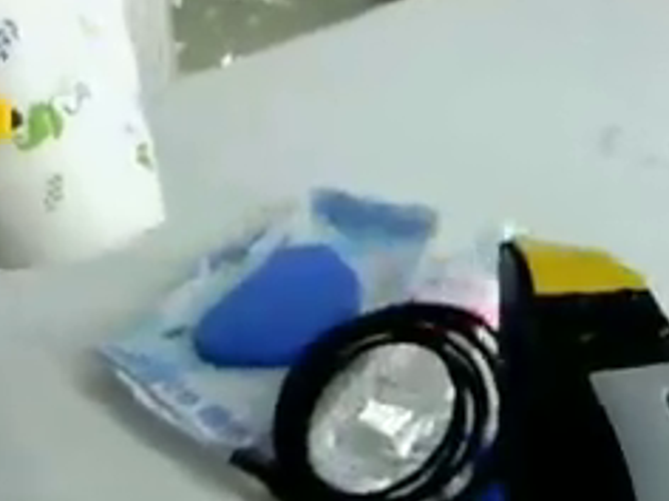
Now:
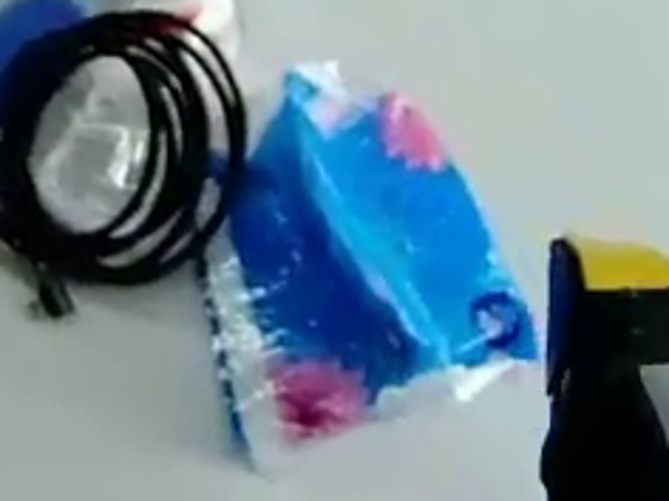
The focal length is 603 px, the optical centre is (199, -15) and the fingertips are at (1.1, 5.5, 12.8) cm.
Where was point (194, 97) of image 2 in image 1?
[487, 395]
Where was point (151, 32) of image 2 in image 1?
[458, 328]
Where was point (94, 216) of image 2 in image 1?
[368, 481]
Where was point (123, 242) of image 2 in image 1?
out of view
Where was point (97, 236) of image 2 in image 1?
[366, 497]
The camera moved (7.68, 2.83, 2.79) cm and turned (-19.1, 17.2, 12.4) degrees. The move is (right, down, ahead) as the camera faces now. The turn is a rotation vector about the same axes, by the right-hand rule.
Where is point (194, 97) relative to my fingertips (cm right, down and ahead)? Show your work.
In image 1: (487, 395)
Lens distortion: too large to triangulate
Depth ≈ 21.3 cm
Right of the camera = (x - centre x) * depth / focal length = (194 - 199) * 21.3 / 603 = -0.2 cm
Down from the camera = (y - centre y) * depth / focal length = (97 - (-15)) * 21.3 / 603 = 4.0 cm
Offset = (right, down, depth) - fingertips = (-0.2, 4.0, 21.3) - (1.1, 5.5, 12.8) = (-1.3, -1.5, 8.5) cm
Between the fingers? no
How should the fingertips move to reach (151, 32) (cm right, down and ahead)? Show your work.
In image 1: (458, 328)
Lens distortion: too large to triangulate
Depth ≈ 23.4 cm
Right of the camera = (x - centre x) * depth / focal length = (151 - 199) * 23.4 / 603 = -1.9 cm
Down from the camera = (y - centre y) * depth / focal length = (32 - (-15)) * 23.4 / 603 = 1.8 cm
Offset = (right, down, depth) - fingertips = (-1.9, 1.8, 23.4) - (1.1, 5.5, 12.8) = (-3.0, -3.7, 10.6) cm
Between the fingers? no
